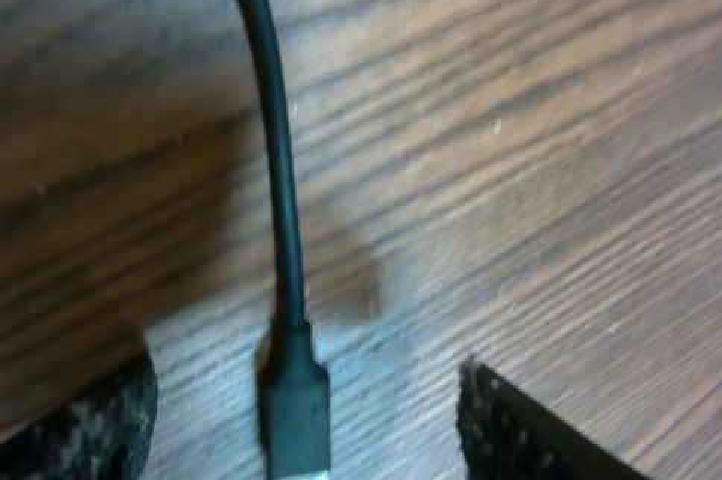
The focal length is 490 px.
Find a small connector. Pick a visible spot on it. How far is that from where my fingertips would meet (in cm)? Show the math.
Where the fingertips would meet: pixel (307, 383), depth ≈ 9.5 cm
Small connector: pixel (291, 377), depth ≈ 10.3 cm
Forward = object depth - fingertip depth = 10.3 - 9.5 = 0.8 cm
Right of the fingertips ≈ -0.3 cm
Down from the fingertips ≈ 0.1 cm
Distance = sqrt(forward^2 + right^2 + down^2) = sqrt(0.8^2 + (-0.3)^2 + 0.1^2) = 0.9 cm
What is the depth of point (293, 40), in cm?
8.7
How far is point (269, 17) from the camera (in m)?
0.084
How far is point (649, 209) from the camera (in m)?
0.129
